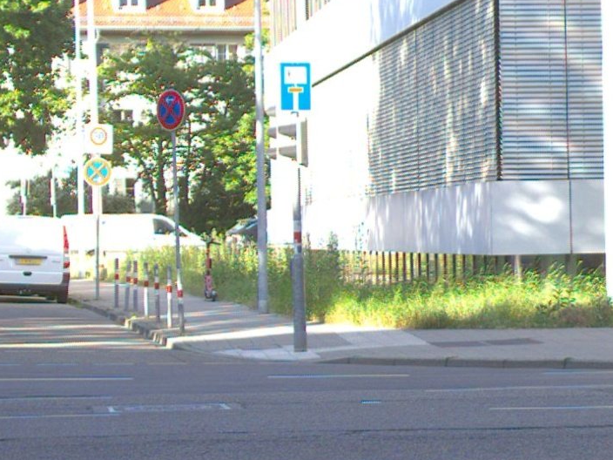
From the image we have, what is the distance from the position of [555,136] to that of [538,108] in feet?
1.71

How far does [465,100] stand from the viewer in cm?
5361

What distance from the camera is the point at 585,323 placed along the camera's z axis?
40229mm

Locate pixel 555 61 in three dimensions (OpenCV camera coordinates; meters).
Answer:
(3.93, -2.64, 47.04)

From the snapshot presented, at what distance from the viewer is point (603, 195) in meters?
47.0

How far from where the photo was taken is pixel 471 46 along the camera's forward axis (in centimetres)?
5318

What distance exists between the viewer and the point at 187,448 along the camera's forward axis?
2000 centimetres

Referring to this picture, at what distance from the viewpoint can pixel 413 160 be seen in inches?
2464

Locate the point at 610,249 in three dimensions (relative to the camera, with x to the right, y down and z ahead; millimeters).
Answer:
(4801, 309, 46955)

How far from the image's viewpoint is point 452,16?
180 ft

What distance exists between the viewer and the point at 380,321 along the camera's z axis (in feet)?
139

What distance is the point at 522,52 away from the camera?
47.3 m

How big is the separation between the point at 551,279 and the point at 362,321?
3.18m

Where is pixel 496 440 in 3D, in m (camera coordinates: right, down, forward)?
(1.32, 1.45, 20.69)
